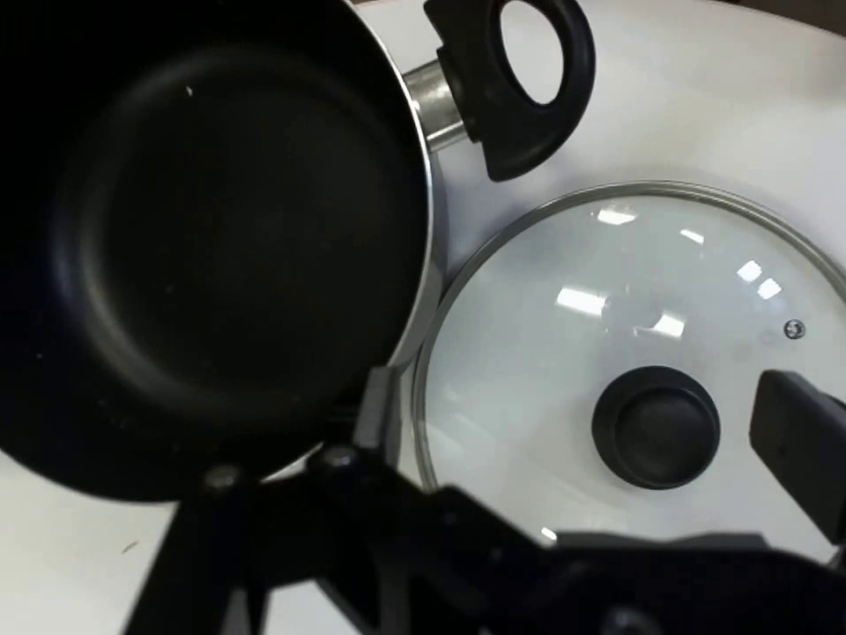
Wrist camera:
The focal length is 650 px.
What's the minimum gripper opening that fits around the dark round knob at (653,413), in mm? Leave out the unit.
58
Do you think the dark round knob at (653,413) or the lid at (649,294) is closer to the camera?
dark round knob
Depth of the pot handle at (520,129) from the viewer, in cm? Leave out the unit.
25.0
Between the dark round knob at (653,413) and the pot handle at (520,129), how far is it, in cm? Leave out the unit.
14.7
